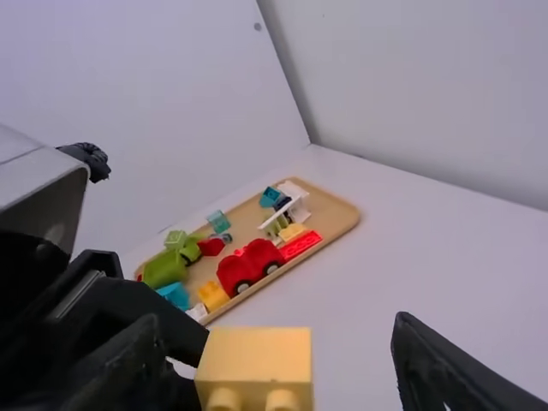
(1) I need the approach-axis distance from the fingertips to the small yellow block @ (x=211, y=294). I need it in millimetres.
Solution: Looks like 304 millimetres.
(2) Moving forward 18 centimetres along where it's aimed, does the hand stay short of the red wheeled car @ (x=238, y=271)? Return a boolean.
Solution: True
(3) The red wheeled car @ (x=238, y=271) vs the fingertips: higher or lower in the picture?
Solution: The red wheeled car @ (x=238, y=271) is higher in the picture.
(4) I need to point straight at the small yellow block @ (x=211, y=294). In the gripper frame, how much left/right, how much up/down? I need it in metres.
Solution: To center the small yellow block @ (x=211, y=294) on the tool axis, the gripper moves 0.091 metres to the left and 0.243 metres down.
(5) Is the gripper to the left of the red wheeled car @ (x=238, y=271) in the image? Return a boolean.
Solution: False
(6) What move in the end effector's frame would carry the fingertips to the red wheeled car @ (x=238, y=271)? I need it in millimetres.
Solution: Using the gripper's own axes, the move from the fingertips to the red wheeled car @ (x=238, y=271) is 55 millimetres to the left, 220 millimetres down and 326 millimetres forward.
